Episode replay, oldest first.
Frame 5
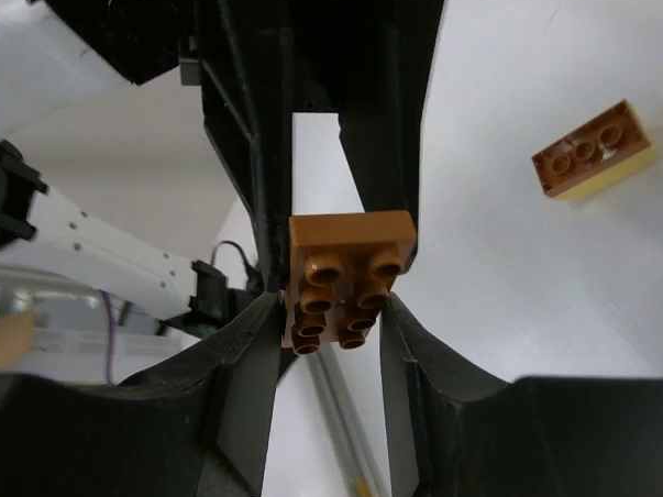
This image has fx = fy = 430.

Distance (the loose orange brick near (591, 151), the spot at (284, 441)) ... 0.432 m
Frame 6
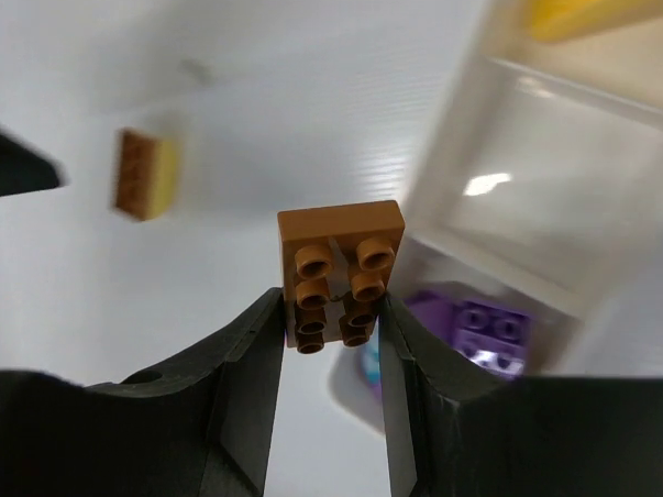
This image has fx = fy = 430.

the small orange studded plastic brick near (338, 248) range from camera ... 0.109 m
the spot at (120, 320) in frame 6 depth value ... 0.399 m
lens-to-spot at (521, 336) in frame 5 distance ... 0.303 m
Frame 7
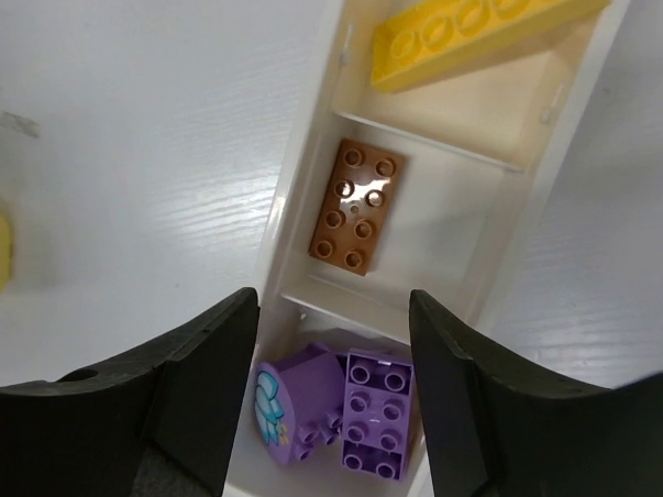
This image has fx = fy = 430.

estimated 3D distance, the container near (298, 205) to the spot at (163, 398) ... 0.122 m
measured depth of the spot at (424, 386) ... 0.117 m
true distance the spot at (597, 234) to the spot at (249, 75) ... 0.195 m
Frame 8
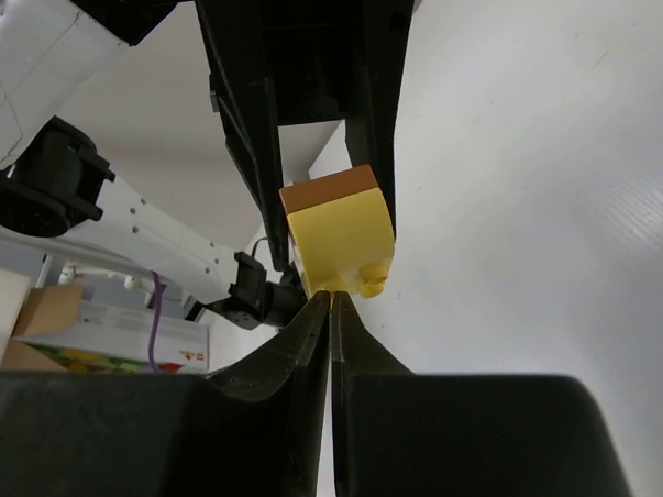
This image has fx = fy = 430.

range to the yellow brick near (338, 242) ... 0.138 m
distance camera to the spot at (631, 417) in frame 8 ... 0.264 m
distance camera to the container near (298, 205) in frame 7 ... 0.189 m
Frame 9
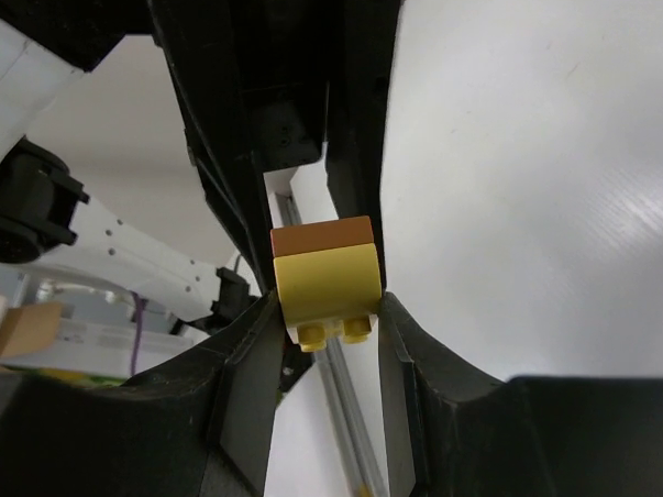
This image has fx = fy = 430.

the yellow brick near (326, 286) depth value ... 0.132 m
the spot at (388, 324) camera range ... 0.110 m
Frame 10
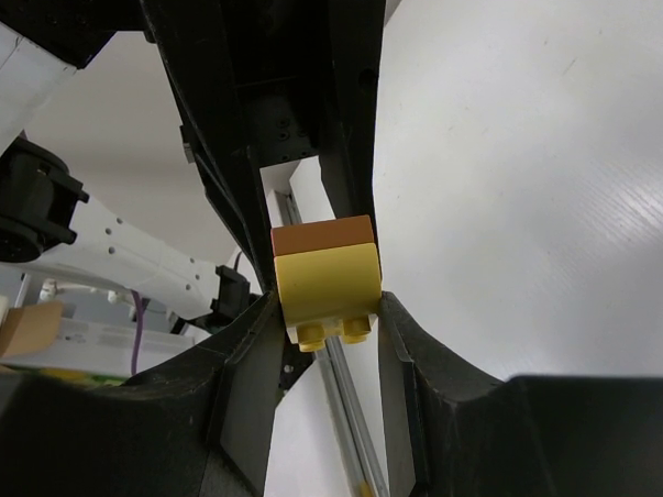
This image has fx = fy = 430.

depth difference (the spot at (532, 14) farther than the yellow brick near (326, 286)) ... 0.289 m
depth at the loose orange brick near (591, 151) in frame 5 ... 0.257 m
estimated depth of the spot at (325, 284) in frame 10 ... 0.131 m
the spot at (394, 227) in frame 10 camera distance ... 0.512 m
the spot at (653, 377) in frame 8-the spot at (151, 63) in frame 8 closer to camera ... The spot at (653, 377) in frame 8
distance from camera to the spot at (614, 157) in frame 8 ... 0.323 m
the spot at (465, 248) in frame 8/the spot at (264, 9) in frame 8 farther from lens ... The spot at (465, 248) in frame 8
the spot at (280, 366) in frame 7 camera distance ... 0.208 m
